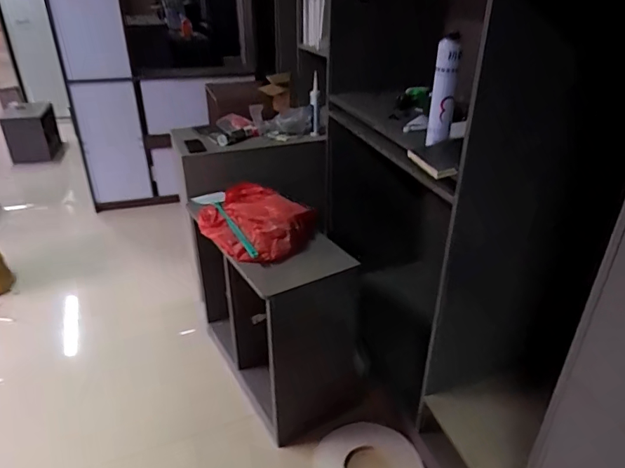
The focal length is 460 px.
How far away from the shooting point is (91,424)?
1919 millimetres

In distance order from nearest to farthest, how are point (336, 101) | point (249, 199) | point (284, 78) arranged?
point (249, 199) < point (336, 101) < point (284, 78)

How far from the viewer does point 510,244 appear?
5.109ft

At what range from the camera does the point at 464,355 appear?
5.598 feet

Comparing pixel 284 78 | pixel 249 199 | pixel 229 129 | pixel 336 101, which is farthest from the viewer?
pixel 284 78

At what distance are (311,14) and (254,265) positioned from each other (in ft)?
5.140

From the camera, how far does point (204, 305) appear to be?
2255 mm

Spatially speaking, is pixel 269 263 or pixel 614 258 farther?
pixel 269 263

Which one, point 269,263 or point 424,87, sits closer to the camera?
point 269,263

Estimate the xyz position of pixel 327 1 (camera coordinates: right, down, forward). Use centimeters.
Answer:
(7.0, -110.7, 218.2)

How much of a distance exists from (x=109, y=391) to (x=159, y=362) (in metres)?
0.237

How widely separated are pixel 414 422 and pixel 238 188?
3.529 ft

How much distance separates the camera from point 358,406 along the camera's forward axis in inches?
67.65

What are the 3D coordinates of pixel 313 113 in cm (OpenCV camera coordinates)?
(0.7, -59.8, 226.4)

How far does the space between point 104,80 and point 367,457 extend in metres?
2.216

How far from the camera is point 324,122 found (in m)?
2.313

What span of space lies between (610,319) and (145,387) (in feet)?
5.835

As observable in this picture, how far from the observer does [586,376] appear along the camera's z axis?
87.8cm

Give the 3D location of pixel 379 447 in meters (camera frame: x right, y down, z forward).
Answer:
(0.232, 0.737, 1.583)

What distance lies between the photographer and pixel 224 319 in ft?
6.640

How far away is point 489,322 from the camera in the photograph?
1.667m

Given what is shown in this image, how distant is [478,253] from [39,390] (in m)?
1.861

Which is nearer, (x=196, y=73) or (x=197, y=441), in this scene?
(x=197, y=441)
